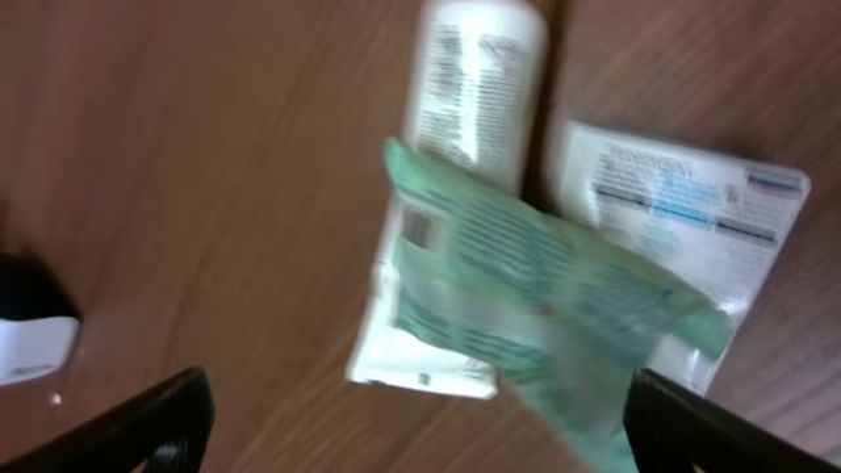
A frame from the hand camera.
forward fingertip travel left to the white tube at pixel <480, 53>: 10 centimetres
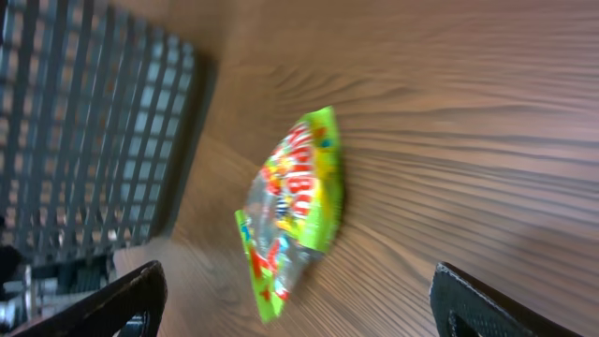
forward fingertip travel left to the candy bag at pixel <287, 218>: 15 centimetres
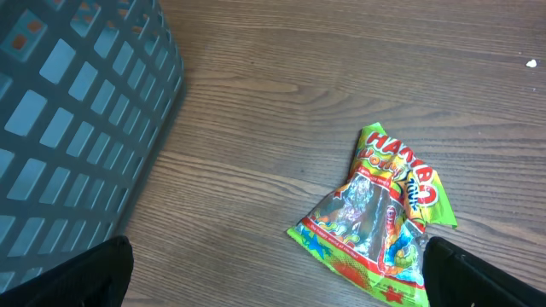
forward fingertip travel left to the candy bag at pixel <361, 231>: 13 centimetres
